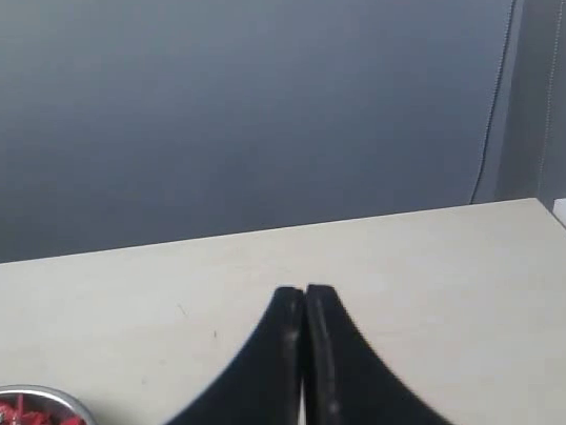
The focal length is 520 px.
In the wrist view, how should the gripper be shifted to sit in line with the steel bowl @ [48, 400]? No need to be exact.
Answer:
9 inches left / 11 inches down
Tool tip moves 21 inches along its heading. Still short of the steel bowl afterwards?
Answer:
No
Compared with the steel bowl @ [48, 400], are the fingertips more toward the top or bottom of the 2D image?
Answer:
Top
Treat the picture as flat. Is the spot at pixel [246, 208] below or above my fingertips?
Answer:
Above
